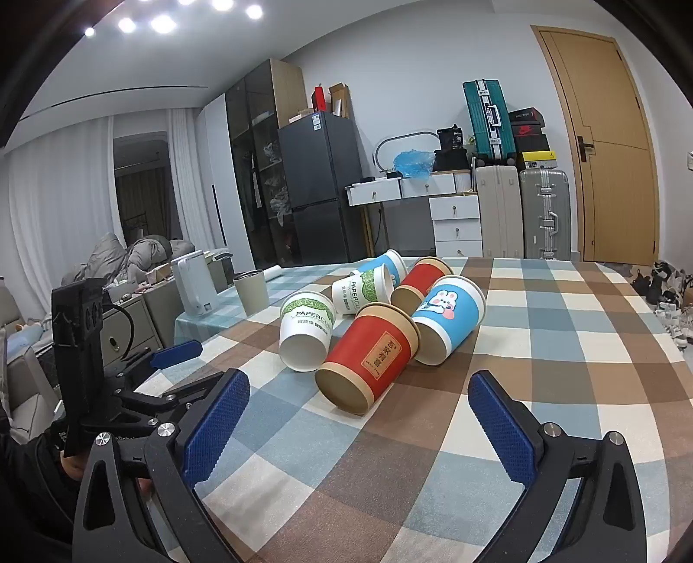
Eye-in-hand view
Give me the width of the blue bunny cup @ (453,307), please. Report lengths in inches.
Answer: Approximately 2.3 inches.
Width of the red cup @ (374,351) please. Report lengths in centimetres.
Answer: Around 6.0 centimetres across.
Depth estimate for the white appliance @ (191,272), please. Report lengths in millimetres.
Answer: I'd say 808 millimetres.
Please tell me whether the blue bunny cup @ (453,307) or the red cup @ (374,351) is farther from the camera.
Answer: The blue bunny cup, I'd say.
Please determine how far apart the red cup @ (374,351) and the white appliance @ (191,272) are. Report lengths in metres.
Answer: Just about 0.855 metres.
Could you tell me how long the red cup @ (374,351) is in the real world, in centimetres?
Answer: Best guess, 10.5 centimetres.
